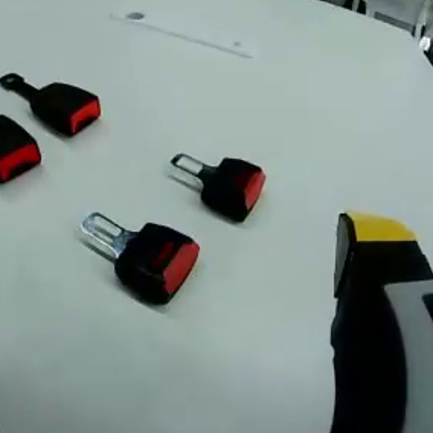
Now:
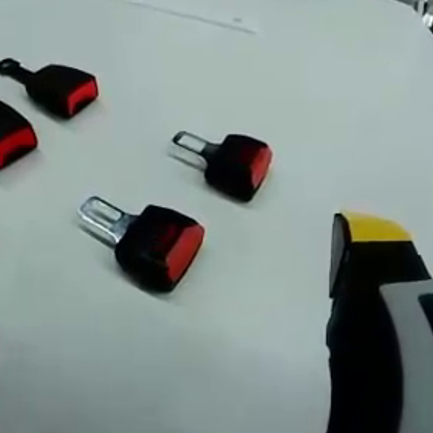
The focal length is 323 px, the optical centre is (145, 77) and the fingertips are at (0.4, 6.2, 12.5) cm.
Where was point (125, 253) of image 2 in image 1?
[125, 268]
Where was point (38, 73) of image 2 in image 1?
[43, 91]
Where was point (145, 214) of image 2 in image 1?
[144, 231]
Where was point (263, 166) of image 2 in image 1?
[256, 189]
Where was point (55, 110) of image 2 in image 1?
[59, 128]
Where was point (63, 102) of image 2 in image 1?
[66, 121]
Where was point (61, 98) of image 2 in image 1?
[65, 116]
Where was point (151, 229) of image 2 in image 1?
[149, 245]
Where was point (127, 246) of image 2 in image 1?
[127, 261]
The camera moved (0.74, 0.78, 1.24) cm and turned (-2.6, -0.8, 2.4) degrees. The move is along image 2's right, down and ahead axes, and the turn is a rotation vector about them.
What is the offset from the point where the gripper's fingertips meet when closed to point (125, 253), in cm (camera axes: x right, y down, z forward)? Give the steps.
Match in image 1: (125, 268)
Lens distortion: too large to triangulate
Estimated depth ~ 19.1 cm
Right of the camera ~ -1.3 cm
Down from the camera ~ 11.7 cm
From the fingertips = (right, down, depth) - fingertips = (-1.3, 11.7, 19.1) - (0.4, 6.2, 12.5) = (-1.7, 5.5, 6.6) cm
Would the fingertips close on that exact spot? no
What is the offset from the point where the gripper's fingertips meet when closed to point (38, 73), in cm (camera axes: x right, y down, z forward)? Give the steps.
Match in image 1: (43, 91)
Lens distortion: small
Corrected for the turn = (43, 91) rotated by (2.6, 0.8, -2.4) degrees = (48, 80)
Shift in x = 48 - 38 = 10 px
Pixels from centre = 48 - 145 = -97 px
Depth = (focal length * move right - pixels from centre * move ahead) / shift = (323 * 0.74 - (-97) * 1.24) / 10 = (239.02 - (-120.28)) / 10 = 359.3 / 10 = 35.9 cm
Right of the camera ~ -12.3 cm
Down from the camera ~ -0.4 cm
From the fingertips = (right, down, depth) - fingertips = (-12.3, -0.4, 35.9) - (0.4, 6.2, 12.5) = (-12.7, -6.6, 23.4) cm
Would the fingertips close on that exact spot? no
